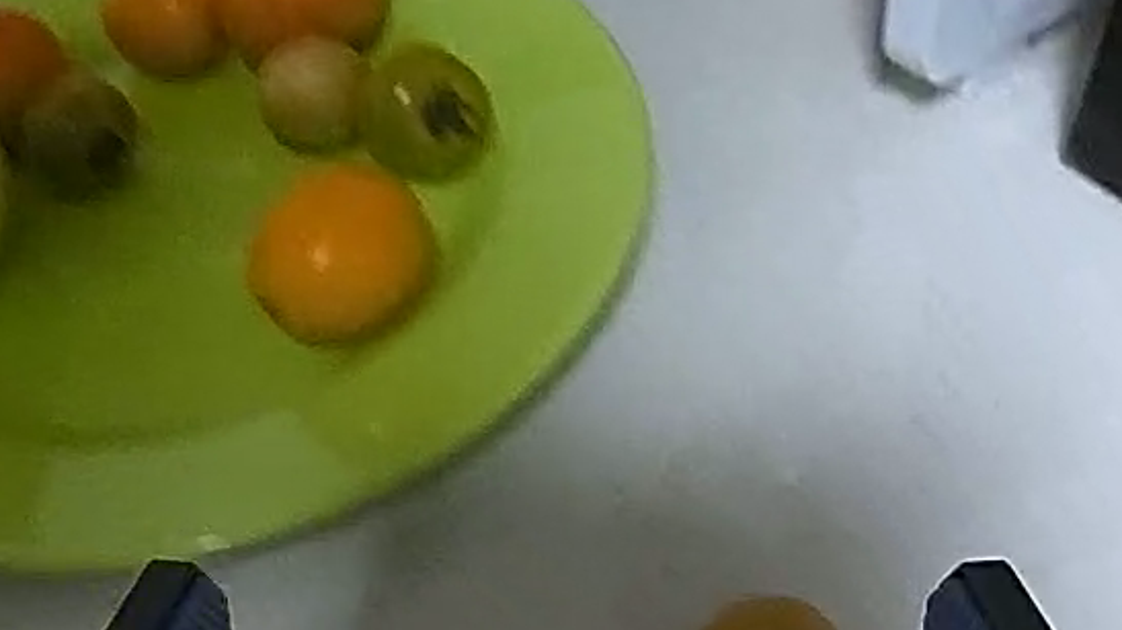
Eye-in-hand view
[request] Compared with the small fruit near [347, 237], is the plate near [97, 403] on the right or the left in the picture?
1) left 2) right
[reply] 1
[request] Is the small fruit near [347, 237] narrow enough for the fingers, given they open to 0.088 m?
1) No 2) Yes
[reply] 2
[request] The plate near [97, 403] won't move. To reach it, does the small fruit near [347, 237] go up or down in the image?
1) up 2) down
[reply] 2
